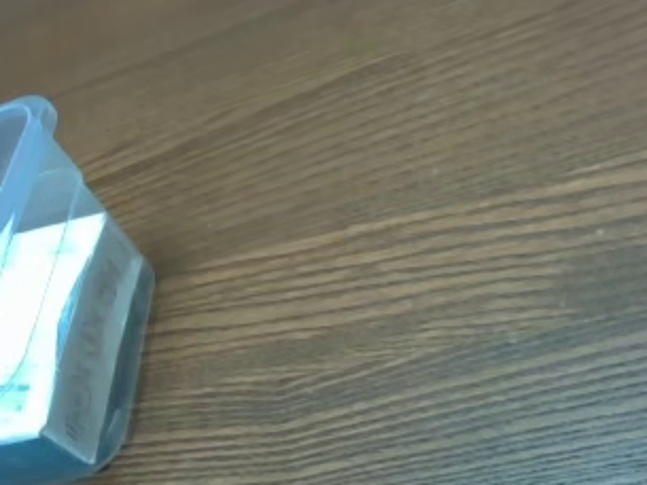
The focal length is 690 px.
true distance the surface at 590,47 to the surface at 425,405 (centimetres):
19
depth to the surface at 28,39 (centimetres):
62
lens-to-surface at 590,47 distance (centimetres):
33
